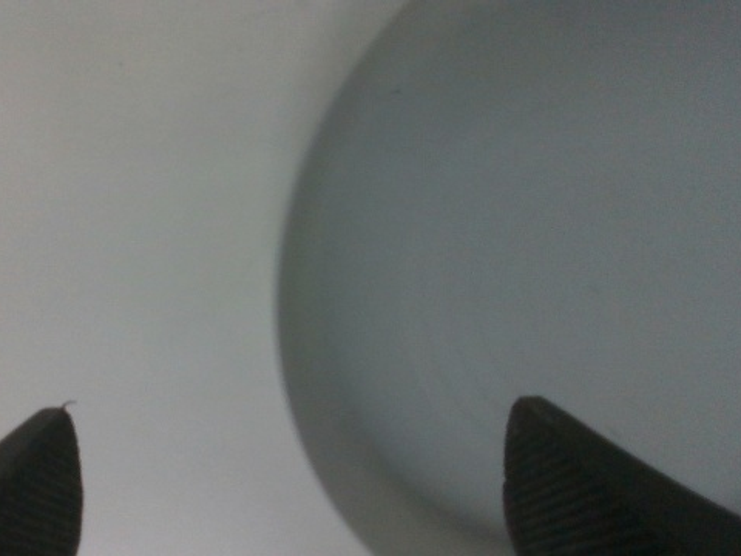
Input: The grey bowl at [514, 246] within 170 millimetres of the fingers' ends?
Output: Yes
